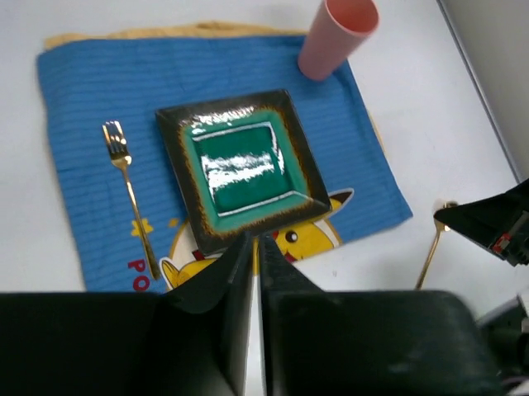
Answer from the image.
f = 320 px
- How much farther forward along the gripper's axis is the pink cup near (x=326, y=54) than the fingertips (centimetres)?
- About 39.7 cm, forward only.
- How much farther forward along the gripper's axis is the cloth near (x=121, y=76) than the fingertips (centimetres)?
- About 32.6 cm, forward only.
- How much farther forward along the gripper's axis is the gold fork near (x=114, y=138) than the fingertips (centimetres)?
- About 25.1 cm, forward only.
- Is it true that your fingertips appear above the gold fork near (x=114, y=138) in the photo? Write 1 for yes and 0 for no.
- 0.
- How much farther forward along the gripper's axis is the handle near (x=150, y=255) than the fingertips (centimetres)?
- About 12.4 cm, forward only.
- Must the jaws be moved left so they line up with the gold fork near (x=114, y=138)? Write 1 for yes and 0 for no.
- 1
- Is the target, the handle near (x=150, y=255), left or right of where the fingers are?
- For the handle near (x=150, y=255), it's left.
